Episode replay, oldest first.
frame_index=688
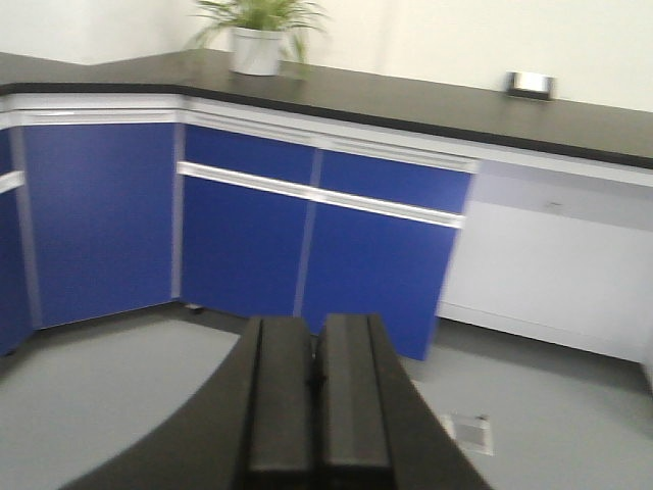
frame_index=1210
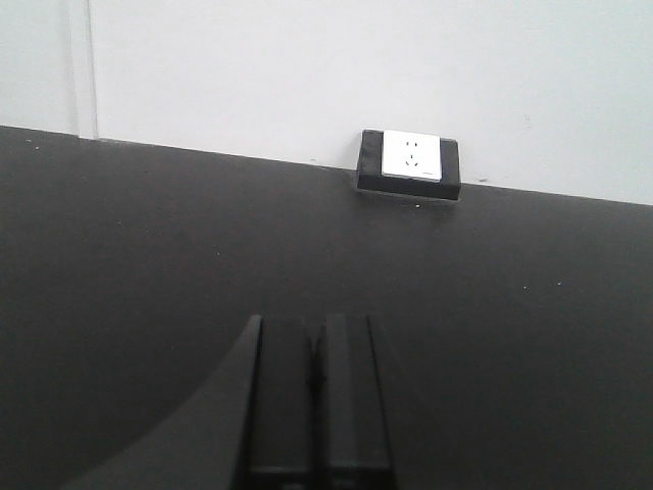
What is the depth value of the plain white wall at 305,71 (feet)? 2.5 feet
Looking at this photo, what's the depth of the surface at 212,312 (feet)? 1.4 feet
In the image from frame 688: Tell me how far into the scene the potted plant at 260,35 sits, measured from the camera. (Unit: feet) 4.9 feet
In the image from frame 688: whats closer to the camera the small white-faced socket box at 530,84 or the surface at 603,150 the surface at 603,150
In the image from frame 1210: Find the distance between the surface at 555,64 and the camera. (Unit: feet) 2.4 feet
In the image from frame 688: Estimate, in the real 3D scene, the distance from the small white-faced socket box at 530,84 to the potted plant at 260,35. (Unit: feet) 3.0 feet
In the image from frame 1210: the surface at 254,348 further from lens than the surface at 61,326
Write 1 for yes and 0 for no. 0
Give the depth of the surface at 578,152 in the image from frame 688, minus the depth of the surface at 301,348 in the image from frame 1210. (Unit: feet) 3.4 feet
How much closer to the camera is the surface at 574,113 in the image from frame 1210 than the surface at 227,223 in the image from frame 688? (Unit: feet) 2.3 feet
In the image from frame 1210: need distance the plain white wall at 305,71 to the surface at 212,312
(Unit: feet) 1.5 feet
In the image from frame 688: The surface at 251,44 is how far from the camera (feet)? 4.9 feet
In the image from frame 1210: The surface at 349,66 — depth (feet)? 2.4 feet
